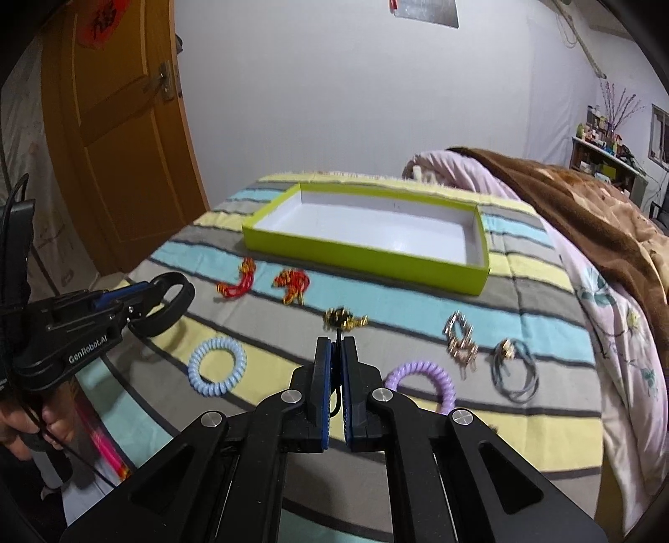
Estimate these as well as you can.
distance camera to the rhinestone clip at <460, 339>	19.0 centimetres
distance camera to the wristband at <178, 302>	17.0 centimetres
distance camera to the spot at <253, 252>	30.8 centimetres
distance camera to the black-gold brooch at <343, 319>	20.9 centimetres
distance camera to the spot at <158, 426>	14.0 centimetres
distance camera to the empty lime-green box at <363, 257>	24.8 centimetres
